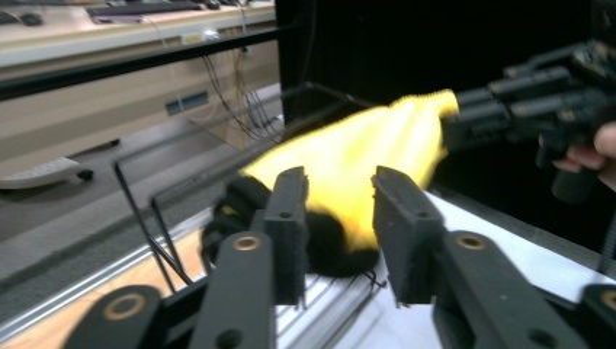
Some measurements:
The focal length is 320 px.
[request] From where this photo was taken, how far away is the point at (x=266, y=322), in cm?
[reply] 4.7cm
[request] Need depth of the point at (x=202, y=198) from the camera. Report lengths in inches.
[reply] 59.5in
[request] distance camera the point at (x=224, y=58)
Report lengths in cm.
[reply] 148.5cm
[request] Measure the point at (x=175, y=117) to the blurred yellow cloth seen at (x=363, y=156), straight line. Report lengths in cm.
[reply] 143.7cm
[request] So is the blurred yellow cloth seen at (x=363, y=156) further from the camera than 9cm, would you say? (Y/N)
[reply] Y
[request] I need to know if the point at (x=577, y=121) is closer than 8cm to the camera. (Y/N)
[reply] N
